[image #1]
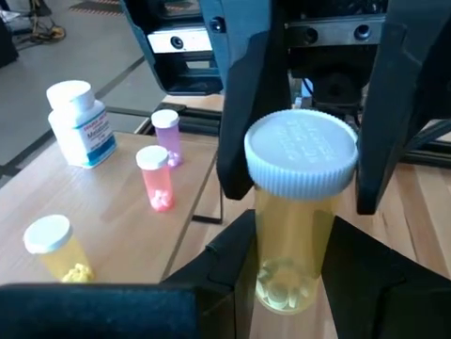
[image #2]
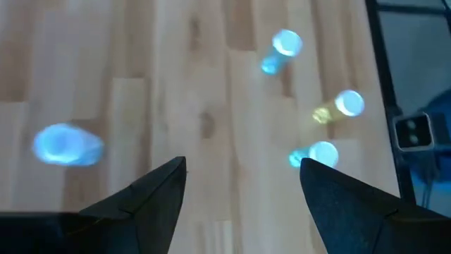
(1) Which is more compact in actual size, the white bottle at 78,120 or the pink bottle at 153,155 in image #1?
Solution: The pink bottle.
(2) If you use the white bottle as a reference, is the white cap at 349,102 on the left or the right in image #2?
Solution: Right.
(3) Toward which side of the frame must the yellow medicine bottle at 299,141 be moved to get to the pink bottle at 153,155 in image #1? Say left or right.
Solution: Left.
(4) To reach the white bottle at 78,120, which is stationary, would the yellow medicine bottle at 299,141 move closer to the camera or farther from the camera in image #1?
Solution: Farther.
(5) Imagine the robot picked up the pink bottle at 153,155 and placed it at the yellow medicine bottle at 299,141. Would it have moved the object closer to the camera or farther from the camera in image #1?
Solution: Closer.
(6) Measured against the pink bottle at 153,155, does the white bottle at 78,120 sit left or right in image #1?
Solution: Left.
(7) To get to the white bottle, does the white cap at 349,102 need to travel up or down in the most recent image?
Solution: Down.
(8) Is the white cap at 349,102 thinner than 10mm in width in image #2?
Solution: No.
